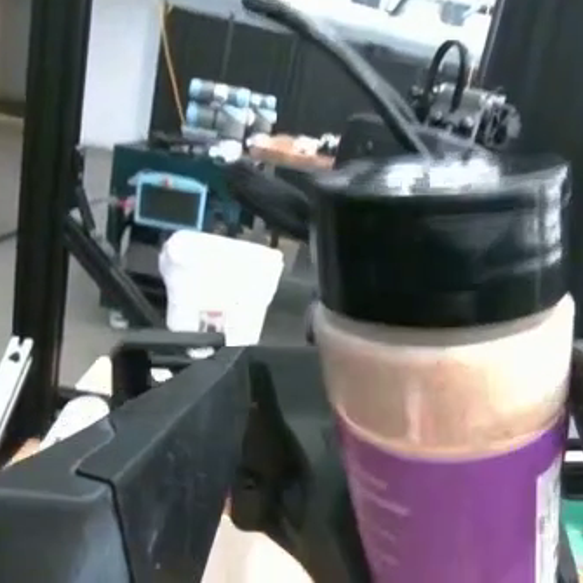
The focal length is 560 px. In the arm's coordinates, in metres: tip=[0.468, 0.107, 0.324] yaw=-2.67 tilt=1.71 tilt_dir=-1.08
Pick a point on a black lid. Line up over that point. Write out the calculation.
Black lid: at (442, 237)
Where the gripper would land: (368, 545)
Error right in the image ≈ -0.003 m
Error up in the image ≈ -0.024 m (as if seen from straight overhead; perspective puts the point's pixel above the landing spot)
Image right, in the arm's axes = (cos(yaw), sin(yaw)) = (cos(-2.67), sin(-2.67)) = (-0.891, -0.454)
Image up, in the arm's axes = (-sin(yaw), cos(yaw)) = (0.454, -0.891)
Move = error right × image right + error up × image up = -0.003 × (-0.891, -0.454) + (-0.024) × (0.454, -0.891) = (-0.008, 0.023) m
Goal = tip + move = (0.468, 0.107) + (-0.008, 0.023) = (0.460, 0.130) m
Length of the move = √((-0.008)² + 0.023²) = 0.024 m
Lined up to begin with (within 0.02 m)? 0.024 ≥ 0.02, so no
